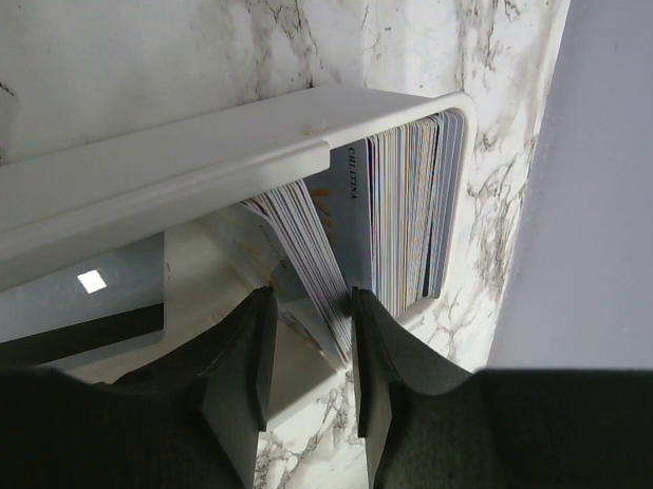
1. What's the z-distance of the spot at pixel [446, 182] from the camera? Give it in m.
roughly 0.153m
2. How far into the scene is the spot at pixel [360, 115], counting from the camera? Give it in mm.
roughly 123mm
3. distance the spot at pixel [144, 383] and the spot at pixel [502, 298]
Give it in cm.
roughly 42.2cm
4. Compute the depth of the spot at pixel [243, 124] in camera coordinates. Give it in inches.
roughly 5.0in
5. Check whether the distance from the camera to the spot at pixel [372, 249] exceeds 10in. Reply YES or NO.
NO
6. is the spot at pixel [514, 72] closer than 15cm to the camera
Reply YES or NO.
NO
